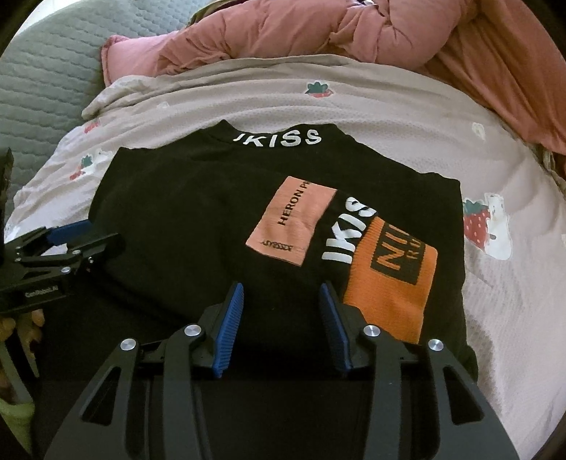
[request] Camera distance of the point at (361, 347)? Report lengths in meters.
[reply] The depth is 0.069 m.
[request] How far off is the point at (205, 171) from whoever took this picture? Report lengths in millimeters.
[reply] I'd estimate 202 mm.
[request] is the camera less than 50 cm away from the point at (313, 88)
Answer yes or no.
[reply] Yes
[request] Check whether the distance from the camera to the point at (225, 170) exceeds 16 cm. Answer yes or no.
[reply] Yes
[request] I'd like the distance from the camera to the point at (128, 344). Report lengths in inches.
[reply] It's 2.4 in away.
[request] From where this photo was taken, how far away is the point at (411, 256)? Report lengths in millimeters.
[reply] 120 mm, roughly.
